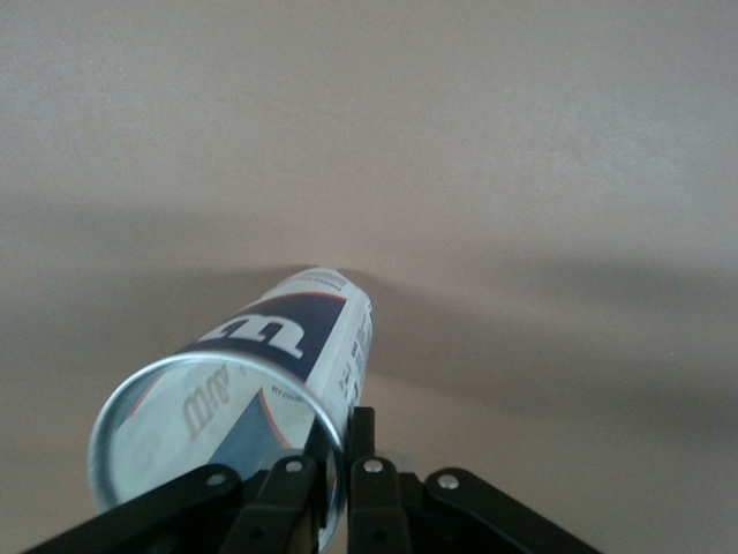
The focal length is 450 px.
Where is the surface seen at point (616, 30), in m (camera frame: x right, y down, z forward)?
(0.166, -0.171, 0.301)

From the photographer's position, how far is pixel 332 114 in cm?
30.9

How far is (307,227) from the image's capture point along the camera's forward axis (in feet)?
1.067

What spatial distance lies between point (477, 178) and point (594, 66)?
108mm

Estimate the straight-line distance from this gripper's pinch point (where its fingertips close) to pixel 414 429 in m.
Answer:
0.211

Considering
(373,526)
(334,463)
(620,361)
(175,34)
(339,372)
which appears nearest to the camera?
(373,526)

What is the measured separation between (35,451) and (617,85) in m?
0.525

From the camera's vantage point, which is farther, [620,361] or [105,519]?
[620,361]

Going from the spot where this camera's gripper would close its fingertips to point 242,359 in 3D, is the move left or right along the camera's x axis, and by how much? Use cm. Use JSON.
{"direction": "left", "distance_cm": 2.8}

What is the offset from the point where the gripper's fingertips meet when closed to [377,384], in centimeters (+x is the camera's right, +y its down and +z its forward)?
(1.4, 1.9, 18.8)

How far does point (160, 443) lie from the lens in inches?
6.13

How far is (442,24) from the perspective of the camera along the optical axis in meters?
0.298

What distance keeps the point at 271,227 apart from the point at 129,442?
7.86 inches

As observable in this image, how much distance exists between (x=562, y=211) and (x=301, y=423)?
9.47 inches

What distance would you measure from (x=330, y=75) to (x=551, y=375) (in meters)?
0.280

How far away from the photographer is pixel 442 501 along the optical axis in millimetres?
105

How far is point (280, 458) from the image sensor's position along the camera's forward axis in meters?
0.125

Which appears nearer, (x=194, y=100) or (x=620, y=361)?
(x=194, y=100)

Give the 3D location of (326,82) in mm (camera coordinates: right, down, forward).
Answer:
(-31, -136, 304)

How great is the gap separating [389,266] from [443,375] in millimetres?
98

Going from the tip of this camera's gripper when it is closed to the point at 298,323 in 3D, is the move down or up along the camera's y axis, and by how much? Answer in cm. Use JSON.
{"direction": "up", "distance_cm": 4.7}

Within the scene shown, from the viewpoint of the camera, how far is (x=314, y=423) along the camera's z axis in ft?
0.487

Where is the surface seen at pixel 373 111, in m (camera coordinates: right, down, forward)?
(0.000, -0.118, 0.309)

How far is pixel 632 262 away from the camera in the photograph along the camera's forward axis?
0.336m

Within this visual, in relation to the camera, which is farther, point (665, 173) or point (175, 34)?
point (665, 173)

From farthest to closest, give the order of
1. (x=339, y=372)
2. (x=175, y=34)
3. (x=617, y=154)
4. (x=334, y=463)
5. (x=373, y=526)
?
(x=617, y=154)
(x=175, y=34)
(x=339, y=372)
(x=334, y=463)
(x=373, y=526)

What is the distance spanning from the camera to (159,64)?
0.983 feet
